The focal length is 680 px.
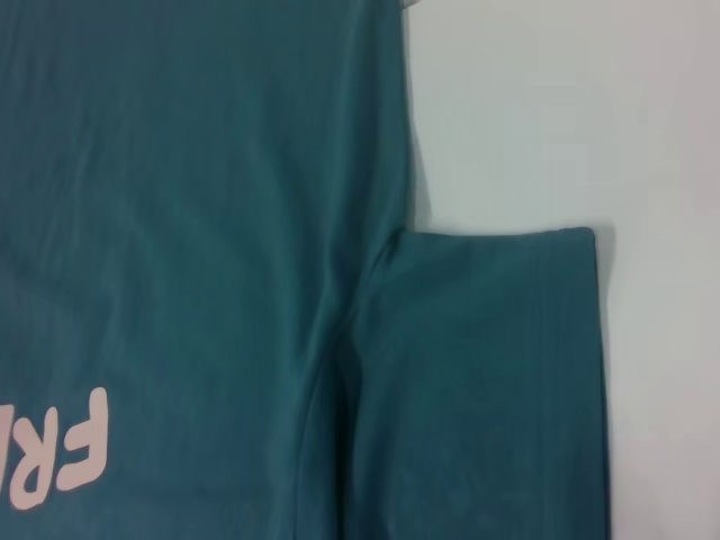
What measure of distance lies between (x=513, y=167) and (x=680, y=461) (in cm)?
12.9

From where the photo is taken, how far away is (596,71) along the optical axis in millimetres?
280

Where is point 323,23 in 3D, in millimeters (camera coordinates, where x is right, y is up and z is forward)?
(-23, 137, 375)

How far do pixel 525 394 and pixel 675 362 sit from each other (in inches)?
1.98

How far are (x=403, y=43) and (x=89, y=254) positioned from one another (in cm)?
21.8

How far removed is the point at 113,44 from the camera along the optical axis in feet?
1.580

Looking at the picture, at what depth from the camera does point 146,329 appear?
1.158 ft

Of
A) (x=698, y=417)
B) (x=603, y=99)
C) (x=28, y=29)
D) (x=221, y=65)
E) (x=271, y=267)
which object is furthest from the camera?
(x=28, y=29)

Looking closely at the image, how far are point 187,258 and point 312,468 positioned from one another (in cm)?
14.3

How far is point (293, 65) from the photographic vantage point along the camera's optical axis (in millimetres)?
374

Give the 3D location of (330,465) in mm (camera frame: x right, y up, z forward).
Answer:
(-14, -74, 265)

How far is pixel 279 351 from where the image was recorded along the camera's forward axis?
30.2 centimetres

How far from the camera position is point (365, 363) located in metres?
0.278

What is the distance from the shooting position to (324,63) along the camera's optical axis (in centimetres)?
36.2

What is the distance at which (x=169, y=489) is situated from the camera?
30.6 cm

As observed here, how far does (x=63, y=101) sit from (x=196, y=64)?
128 mm

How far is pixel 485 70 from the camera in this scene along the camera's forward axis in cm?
30.9

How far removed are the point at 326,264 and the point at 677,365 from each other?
0.146 meters

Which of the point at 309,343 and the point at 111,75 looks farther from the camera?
the point at 111,75

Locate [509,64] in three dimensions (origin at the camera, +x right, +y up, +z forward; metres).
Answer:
(0.063, 0.092, 0.303)

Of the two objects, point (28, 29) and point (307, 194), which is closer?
point (307, 194)

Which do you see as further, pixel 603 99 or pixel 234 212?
pixel 234 212

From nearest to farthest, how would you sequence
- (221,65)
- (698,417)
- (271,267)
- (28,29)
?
(698,417) → (271,267) → (221,65) → (28,29)
